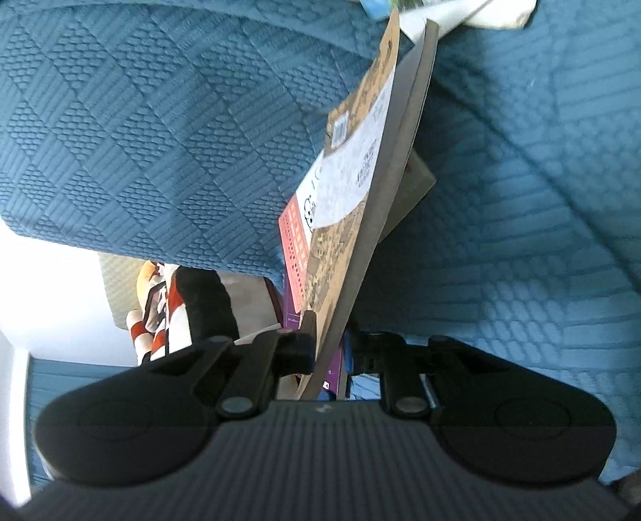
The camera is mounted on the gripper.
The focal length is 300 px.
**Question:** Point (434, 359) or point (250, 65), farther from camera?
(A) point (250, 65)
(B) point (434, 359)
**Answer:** A

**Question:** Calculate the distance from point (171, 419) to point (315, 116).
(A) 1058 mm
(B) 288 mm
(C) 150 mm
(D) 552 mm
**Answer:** B

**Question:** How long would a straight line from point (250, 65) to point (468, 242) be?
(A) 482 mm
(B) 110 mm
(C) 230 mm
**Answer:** C

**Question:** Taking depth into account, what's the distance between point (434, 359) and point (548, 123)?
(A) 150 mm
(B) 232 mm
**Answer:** A

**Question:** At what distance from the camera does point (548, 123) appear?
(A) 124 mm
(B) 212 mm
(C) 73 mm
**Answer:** A

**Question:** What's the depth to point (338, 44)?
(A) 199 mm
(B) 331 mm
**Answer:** A

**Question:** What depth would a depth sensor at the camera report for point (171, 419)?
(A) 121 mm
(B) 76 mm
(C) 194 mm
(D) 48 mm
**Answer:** D

